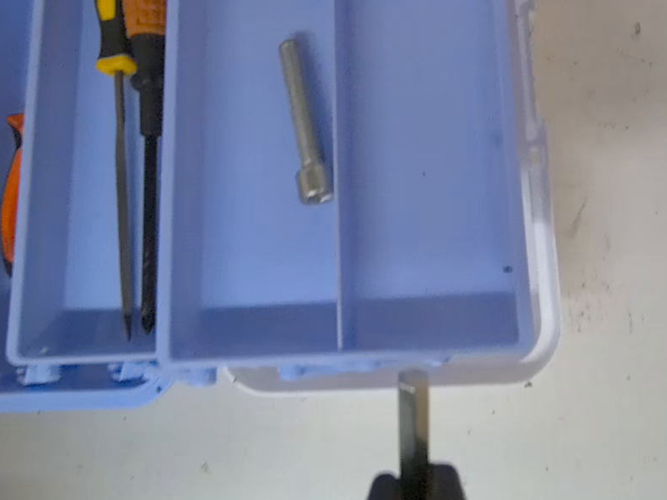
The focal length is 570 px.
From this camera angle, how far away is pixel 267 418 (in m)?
0.330

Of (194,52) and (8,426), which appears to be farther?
(8,426)

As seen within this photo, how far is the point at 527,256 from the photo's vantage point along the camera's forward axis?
0.586 feet

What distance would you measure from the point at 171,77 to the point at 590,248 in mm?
220

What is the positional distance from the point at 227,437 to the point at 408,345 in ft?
0.580

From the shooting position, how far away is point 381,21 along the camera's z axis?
21.5 cm

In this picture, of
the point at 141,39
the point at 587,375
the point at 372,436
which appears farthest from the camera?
the point at 372,436

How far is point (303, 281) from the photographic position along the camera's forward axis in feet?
0.704

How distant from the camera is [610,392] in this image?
11.25 inches

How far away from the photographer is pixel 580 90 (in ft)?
0.979

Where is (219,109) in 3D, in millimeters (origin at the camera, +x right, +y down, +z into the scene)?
(-43, -53, 227)

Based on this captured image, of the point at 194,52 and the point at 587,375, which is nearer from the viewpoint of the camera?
the point at 194,52

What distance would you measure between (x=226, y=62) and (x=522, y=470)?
0.233 meters

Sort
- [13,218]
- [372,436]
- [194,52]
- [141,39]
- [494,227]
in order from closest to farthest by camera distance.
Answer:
[494,227]
[194,52]
[141,39]
[372,436]
[13,218]

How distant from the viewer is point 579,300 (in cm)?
29.2

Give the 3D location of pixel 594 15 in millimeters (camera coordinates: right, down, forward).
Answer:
(150, -126, 299)

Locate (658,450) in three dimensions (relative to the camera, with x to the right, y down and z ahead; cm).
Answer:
(16.4, 9.3, 27.9)

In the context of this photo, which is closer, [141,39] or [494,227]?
[494,227]

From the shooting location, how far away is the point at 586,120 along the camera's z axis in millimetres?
296

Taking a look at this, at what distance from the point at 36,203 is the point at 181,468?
157mm

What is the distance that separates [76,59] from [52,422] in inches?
7.69

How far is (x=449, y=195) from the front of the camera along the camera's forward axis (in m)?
0.204
